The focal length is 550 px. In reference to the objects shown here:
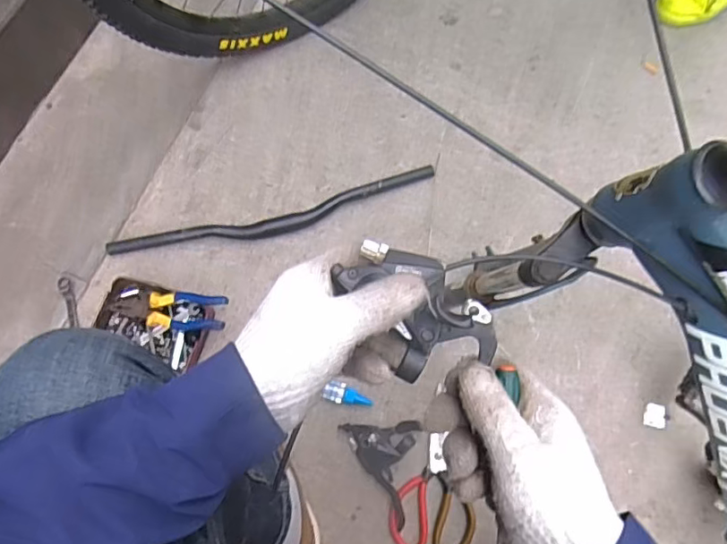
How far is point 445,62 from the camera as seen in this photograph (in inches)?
40.05

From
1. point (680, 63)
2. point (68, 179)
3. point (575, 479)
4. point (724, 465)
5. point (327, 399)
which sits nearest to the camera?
point (575, 479)

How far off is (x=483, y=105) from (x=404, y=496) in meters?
0.676

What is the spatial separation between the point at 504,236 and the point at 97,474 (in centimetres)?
75.8

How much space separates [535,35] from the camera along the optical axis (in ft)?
3.384

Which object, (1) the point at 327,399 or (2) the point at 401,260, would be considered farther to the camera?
(1) the point at 327,399

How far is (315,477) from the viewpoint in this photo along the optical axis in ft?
2.634

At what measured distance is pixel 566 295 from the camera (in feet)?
2.924

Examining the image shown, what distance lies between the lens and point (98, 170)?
0.938m

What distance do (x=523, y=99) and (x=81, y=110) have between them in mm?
797

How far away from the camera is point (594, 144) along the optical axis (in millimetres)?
972

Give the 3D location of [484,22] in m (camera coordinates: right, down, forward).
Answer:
(0.231, -0.475, 1.040)

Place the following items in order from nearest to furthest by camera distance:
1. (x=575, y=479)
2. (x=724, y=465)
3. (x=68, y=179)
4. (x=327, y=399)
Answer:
(x=575, y=479) < (x=724, y=465) < (x=327, y=399) < (x=68, y=179)

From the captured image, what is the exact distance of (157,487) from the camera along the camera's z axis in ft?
0.972

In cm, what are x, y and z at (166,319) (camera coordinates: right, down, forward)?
(-30.2, 7.3, 83.5)

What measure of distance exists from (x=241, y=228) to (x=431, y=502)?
51.4 centimetres

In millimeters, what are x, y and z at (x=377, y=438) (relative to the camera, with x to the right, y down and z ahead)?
(20, 241, 787)

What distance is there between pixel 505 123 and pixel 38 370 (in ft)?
2.768

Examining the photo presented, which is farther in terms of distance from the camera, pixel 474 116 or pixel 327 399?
pixel 474 116

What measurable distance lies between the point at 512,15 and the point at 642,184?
761mm

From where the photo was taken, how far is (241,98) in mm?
973

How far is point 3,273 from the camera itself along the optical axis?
2.918 feet

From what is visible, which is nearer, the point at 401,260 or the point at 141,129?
the point at 401,260
